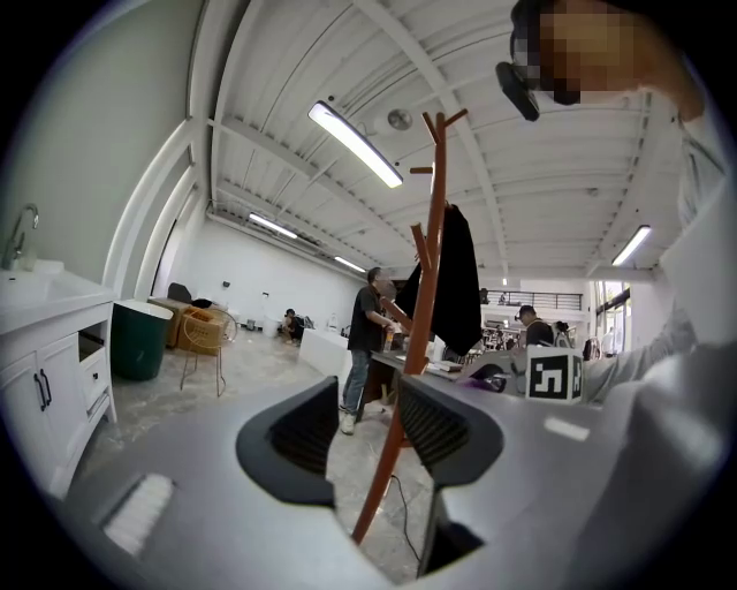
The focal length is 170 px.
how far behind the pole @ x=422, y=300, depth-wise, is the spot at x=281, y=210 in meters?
2.70 m
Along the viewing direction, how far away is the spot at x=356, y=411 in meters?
1.49 m
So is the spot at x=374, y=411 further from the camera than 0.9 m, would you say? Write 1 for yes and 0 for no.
1
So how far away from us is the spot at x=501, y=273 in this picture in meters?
3.52 m
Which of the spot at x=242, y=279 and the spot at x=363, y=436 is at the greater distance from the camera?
the spot at x=242, y=279
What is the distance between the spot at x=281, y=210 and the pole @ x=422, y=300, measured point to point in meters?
3.67 m
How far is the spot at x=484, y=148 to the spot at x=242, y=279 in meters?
5.16 m
